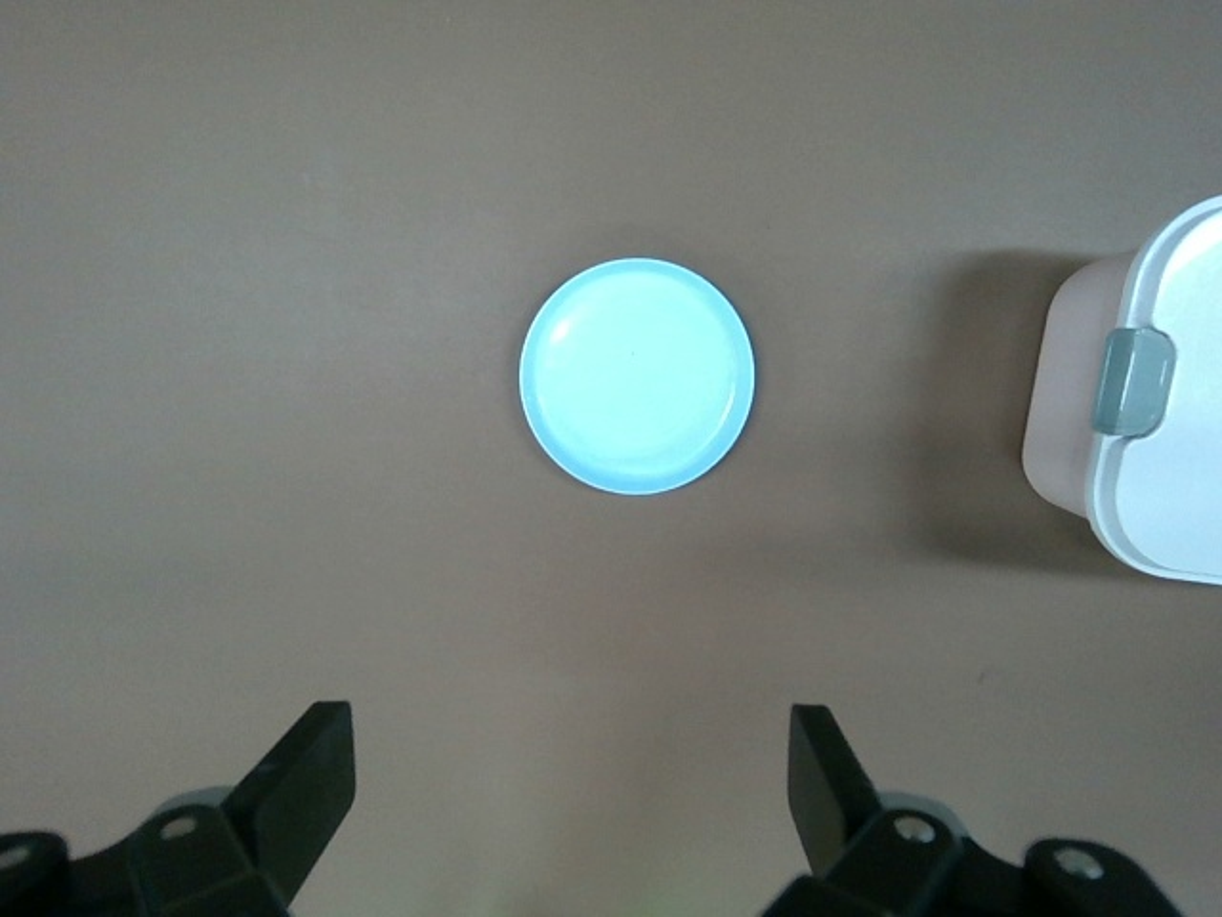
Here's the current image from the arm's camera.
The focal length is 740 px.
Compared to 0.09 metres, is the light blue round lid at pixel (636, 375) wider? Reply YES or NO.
YES
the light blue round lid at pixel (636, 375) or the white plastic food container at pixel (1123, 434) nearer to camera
The white plastic food container
